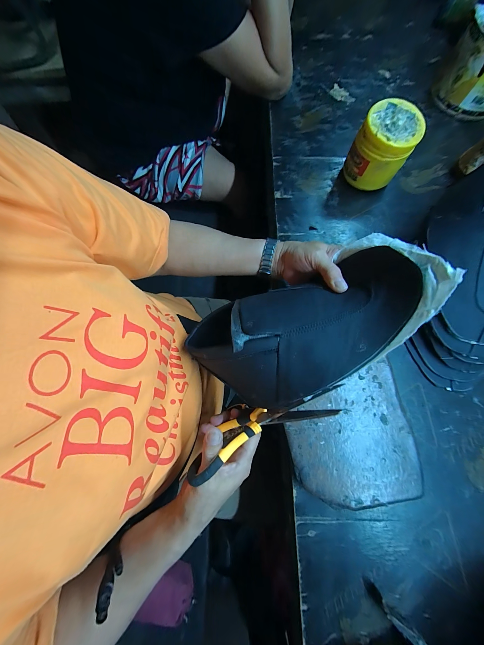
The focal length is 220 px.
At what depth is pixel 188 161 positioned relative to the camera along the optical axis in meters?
0.600

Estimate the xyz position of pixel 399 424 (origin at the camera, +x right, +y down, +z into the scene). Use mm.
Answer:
(220, 143, 307)

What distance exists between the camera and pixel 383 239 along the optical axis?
0.248m

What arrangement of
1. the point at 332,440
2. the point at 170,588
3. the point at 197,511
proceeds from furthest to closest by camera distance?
the point at 170,588
the point at 332,440
the point at 197,511

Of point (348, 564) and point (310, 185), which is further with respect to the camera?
point (310, 185)

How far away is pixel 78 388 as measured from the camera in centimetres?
16.2

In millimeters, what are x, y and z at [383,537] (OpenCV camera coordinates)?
(187, 285, 291)

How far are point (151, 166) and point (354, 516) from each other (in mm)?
854

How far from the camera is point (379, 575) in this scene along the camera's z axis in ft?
0.920

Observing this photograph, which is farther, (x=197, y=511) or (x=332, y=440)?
(x=332, y=440)

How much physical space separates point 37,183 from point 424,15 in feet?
3.064

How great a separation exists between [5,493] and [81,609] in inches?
8.20

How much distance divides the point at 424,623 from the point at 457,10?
3.698 feet

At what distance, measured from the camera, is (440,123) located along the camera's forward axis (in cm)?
46.0

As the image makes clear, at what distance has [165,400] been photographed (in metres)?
0.250

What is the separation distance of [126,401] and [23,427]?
7.1cm

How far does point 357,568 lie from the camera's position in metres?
0.283

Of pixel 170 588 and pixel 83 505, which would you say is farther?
pixel 170 588

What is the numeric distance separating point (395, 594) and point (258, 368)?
0.346 m

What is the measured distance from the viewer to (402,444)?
301mm

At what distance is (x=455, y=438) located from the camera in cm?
32.1

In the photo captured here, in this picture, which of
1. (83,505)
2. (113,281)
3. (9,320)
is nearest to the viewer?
(9,320)

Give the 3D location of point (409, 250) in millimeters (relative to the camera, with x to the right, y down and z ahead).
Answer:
(166, -71, 218)
